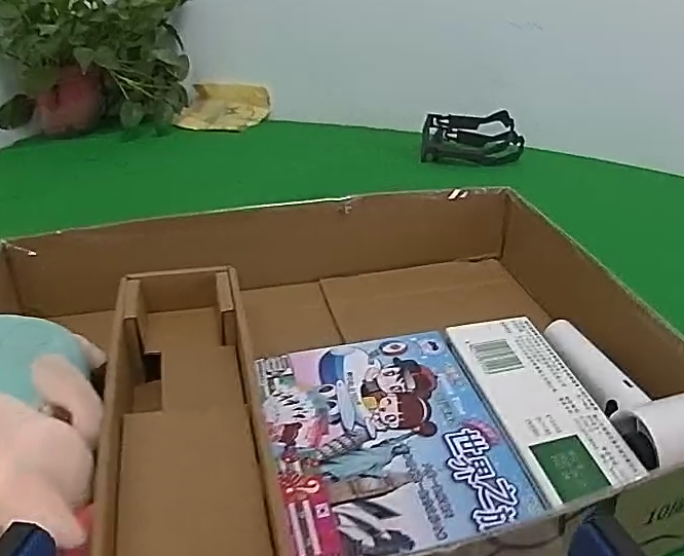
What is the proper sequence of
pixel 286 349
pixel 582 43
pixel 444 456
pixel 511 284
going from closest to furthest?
pixel 444 456, pixel 286 349, pixel 511 284, pixel 582 43

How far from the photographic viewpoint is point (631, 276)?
570 mm

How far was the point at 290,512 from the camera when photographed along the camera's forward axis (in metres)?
0.27

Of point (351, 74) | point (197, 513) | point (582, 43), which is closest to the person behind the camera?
point (197, 513)

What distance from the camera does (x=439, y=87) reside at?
1.00m

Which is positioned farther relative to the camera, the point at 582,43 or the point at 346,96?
the point at 346,96

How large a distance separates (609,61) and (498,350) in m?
0.70

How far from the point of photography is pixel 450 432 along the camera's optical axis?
0.32 metres

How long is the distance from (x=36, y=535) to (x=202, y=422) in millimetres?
224

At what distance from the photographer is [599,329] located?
16.22 inches

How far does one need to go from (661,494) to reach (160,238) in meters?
0.40

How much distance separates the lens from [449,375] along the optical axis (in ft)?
1.18

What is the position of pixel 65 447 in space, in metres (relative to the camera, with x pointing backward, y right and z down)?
(-0.246, -0.119, 0.071)

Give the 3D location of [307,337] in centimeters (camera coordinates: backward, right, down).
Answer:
(-45.9, -2.5, 4.3)

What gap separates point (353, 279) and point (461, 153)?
1.371 ft

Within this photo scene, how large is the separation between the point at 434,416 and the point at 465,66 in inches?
30.66

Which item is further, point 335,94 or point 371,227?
point 335,94

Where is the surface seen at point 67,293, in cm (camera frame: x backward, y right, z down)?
(-48.4, -22.5, 0.9)

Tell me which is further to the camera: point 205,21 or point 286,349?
point 205,21

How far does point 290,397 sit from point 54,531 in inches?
6.37

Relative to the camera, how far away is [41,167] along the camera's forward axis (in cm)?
93.9

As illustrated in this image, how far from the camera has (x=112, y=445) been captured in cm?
27.2

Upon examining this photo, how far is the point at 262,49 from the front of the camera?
3.572ft
